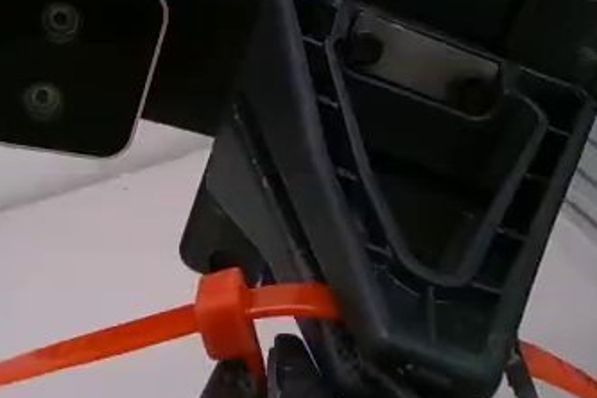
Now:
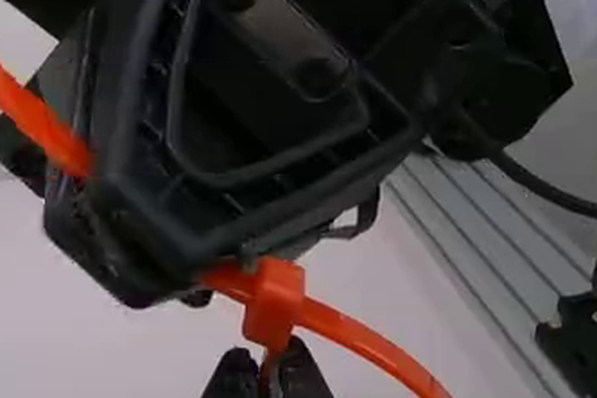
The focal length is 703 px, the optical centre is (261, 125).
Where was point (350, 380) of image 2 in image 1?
hidden
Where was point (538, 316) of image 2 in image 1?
out of view
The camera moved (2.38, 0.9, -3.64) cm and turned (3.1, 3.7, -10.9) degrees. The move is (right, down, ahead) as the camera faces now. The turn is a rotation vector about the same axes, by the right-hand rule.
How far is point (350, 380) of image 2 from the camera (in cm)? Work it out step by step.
In image 1: hidden, so can't triangulate
Estimated depth ≈ 58.4 cm
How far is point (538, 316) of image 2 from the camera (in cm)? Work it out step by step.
In image 1: out of view, so can't triangulate
Estimated depth ≈ 60.3 cm
